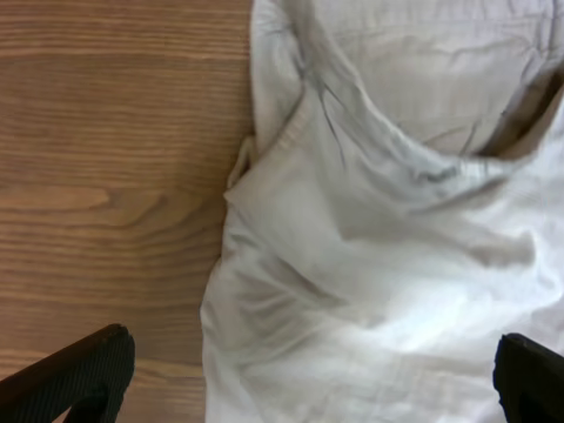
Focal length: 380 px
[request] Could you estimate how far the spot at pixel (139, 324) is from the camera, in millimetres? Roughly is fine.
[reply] 283 mm
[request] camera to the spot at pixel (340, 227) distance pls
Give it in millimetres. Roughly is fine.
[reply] 247 mm
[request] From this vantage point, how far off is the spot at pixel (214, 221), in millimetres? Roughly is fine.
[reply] 266 mm
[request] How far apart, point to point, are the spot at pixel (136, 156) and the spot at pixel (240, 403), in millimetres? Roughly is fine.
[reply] 187 mm
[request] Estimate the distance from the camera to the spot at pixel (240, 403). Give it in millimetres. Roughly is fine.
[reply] 275 mm
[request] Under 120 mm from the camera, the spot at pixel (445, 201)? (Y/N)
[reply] N
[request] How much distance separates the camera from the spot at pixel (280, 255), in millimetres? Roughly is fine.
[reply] 253 mm
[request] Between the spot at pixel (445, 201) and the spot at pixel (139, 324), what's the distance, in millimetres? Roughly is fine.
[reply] 230 mm
